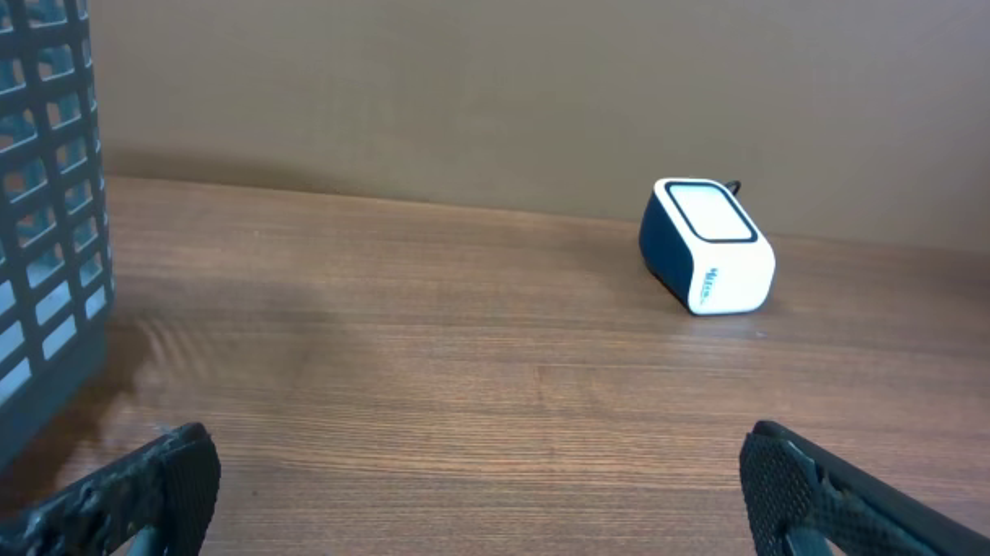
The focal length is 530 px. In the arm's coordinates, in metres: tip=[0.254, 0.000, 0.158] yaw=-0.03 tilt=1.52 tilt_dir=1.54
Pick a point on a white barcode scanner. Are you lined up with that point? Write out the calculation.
White barcode scanner: pixel (706, 252)
Going straight down, the gripper lands: below the picture
Error right in the picture ≈ 0.209 m
Error up in the picture ≈ 0.339 m
Picture right, in the arm's axes = (cos(yaw), sin(yaw)) = (cos(-0.03), sin(-0.03)) = (1.000, -0.030)
Picture up, in the arm's axes = (-sin(yaw), cos(yaw)) = (0.030, 1.000)
Move = error right × picture right + error up × picture up = 0.209 × (1.000, -0.030) + 0.339 × (0.030, 1.000) = (0.219, 0.333) m
Goal = tip + move = (0.254, 0.000) + (0.219, 0.333) = (0.473, 0.333) m
Distance to move = √(0.219² + 0.333²) = 0.399 m
Lined up (within 0.02 m)? 0.399 ≥ 0.02, so no
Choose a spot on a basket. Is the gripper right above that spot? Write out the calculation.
Basket: pixel (34, 231)
Going straight down, the gripper lands: below the picture
Error right in the picture ≈ -0.198 m
Error up in the picture ≈ 0.145 m
Picture right, in the arm's axes = (cos(yaw), sin(yaw)) = (cos(-0.03), sin(-0.03)) = (1.000, -0.030)
Picture up, in the arm's axes = (-sin(yaw), cos(yaw)) = (0.030, 1.000)
Move = error right × picture right + error up × picture up = -0.198 × (1.000, -0.030) + 0.145 × (0.030, 1.000) = (-0.194, 0.151) m
Goal = tip + move = (0.254, 0.000) + (-0.194, 0.151) = (0.060, 0.151) m
Distance to move = √((-0.194)² + 0.151²) = 0.246 m
Lined up (within 0.02 m)? 0.246 ≥ 0.02, so no
